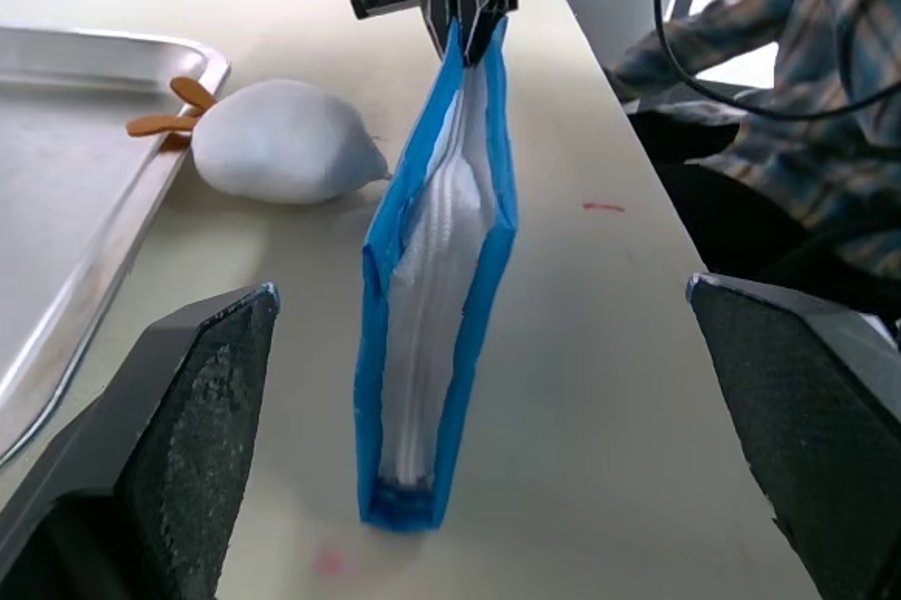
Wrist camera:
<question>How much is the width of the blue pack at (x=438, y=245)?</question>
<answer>Around 31 millimetres.</answer>
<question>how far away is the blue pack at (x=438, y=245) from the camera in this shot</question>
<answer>Around 136 millimetres.</answer>
